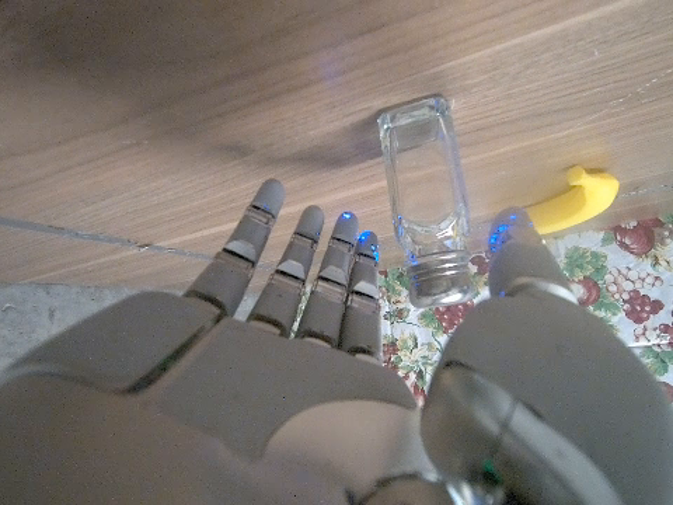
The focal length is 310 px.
> Estimate the camera's range to the shaker at (x=422, y=195). I need it in centimetres. Tell me briefly.
Looks like 15.7 centimeters.
> closer one? pixel (x=90, y=275) / pixel (x=3, y=31)
Tell me briefly.
pixel (x=3, y=31)
> Can you tell if pixel (x=17, y=195) is closer to the camera than pixel (x=352, y=83)? Yes or no?
No
> What's the range from the camera to pixel (x=631, y=44), in centimetres? Tell me briefly.
I'd say 14.2 centimeters.
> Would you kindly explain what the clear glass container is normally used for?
It is normally used for holding and storing things such as liquids or seasonings.
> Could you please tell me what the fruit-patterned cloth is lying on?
The fruit-patterned cloth is lying on a wood-grain surface.
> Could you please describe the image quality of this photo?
Slightly soft and grainy
